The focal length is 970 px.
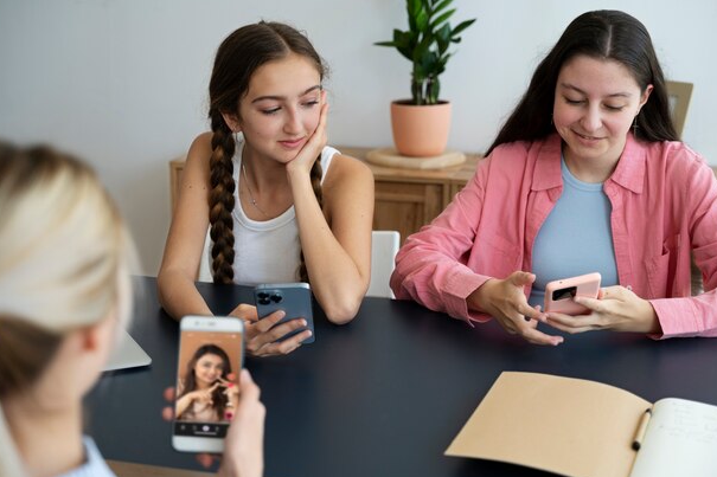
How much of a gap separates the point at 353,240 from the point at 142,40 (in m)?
2.13

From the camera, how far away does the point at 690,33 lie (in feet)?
10.9

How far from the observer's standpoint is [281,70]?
2041 millimetres

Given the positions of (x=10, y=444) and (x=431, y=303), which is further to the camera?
(x=431, y=303)

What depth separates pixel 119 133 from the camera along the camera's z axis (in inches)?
156

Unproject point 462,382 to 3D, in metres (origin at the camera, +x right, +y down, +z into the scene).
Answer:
(0.17, 0.23, 1.58)

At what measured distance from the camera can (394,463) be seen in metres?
1.32

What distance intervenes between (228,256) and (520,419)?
979mm

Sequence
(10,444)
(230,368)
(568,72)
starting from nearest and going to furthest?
(10,444), (230,368), (568,72)

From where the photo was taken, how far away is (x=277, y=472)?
131 cm

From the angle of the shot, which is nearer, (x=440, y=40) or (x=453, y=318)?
(x=453, y=318)

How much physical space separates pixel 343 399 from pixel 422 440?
0.59 ft

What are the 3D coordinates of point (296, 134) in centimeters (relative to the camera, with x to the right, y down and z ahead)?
(-13, -22, 207)

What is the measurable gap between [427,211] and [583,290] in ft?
5.28

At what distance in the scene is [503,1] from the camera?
3.43m

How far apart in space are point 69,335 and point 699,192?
1539 mm

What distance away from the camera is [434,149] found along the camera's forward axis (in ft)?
11.1

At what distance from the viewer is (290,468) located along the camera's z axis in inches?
51.9

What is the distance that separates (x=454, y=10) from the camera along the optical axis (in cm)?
324

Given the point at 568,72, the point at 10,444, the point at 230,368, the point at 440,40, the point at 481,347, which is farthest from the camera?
the point at 440,40

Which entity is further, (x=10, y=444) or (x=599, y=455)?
(x=599, y=455)

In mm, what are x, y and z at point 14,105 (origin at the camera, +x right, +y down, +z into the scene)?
(-1440, -556, 4072)

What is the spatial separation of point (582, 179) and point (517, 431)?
94 cm
